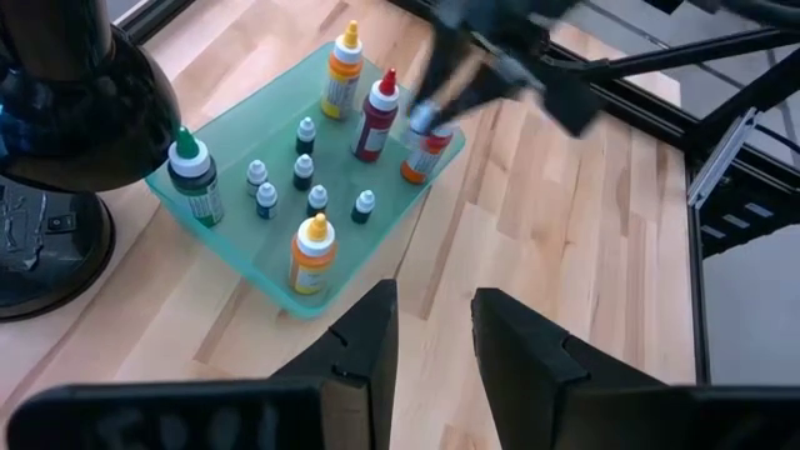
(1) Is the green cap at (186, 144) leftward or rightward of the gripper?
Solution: left
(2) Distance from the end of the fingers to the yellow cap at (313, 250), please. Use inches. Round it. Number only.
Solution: 8
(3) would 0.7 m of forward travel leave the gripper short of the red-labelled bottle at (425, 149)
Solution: No
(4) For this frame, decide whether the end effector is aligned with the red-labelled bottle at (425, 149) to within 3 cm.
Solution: Yes
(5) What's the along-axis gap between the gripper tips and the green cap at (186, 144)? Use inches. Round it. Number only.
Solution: 8
